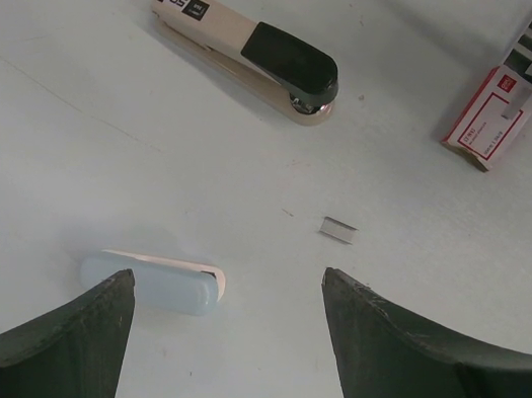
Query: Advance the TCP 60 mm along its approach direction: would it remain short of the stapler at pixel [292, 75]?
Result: Yes
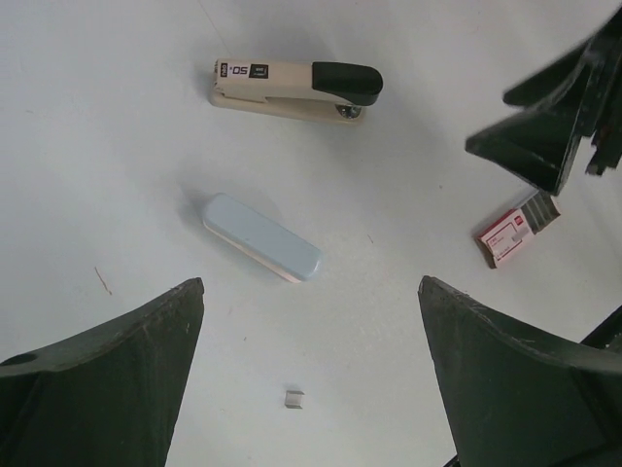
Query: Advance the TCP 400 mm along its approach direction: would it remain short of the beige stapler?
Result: No
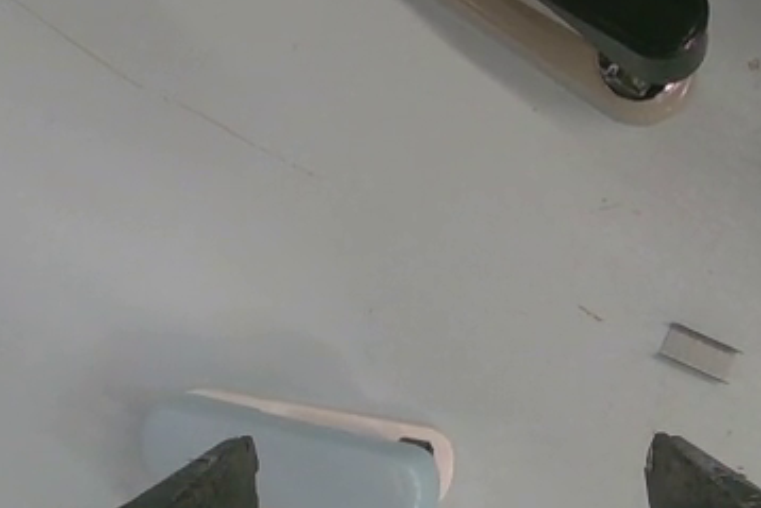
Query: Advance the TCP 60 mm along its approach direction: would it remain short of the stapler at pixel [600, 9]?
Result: Yes
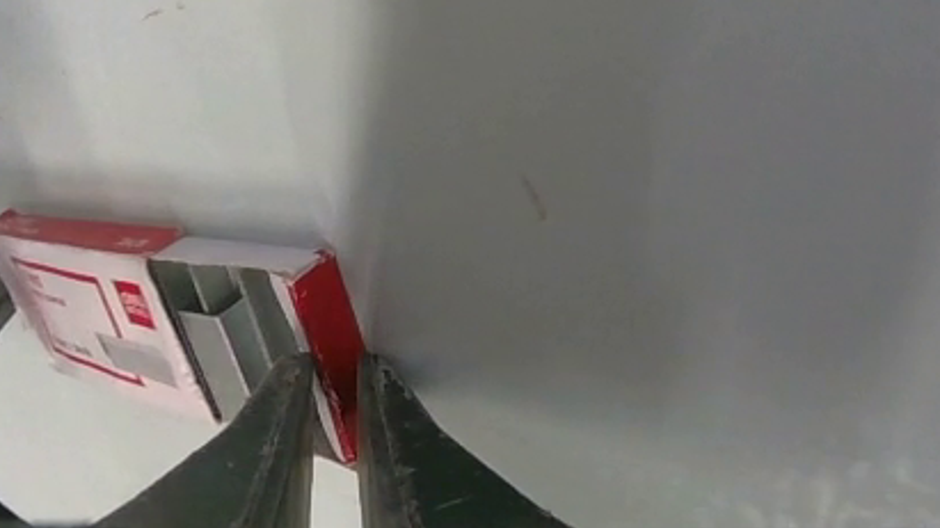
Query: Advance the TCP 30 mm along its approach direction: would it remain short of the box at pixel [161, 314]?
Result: No
